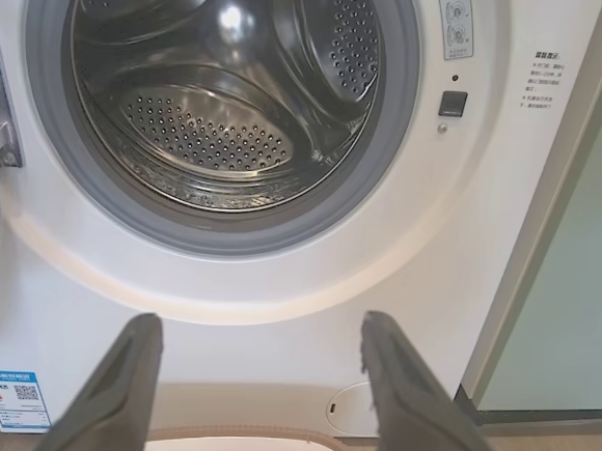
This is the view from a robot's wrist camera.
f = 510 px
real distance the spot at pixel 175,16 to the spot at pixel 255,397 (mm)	446
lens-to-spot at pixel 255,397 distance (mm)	637
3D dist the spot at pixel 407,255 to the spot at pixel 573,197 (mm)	170
